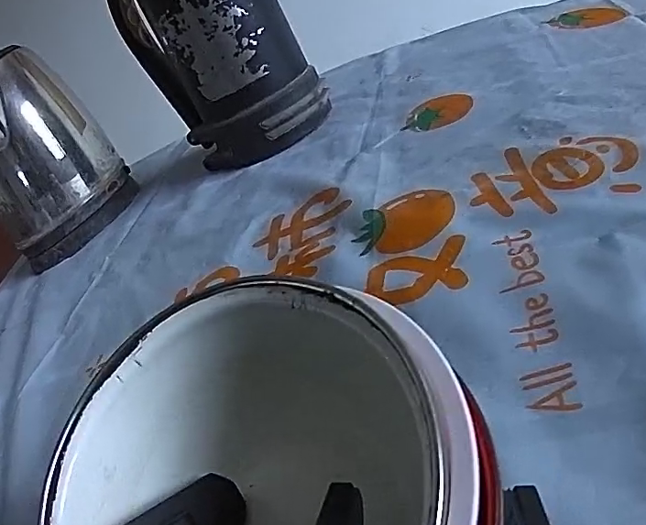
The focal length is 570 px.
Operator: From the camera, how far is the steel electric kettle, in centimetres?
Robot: 54.5 cm.
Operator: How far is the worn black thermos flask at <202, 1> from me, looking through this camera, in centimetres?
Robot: Roughly 42.1 cm from the viewpoint.
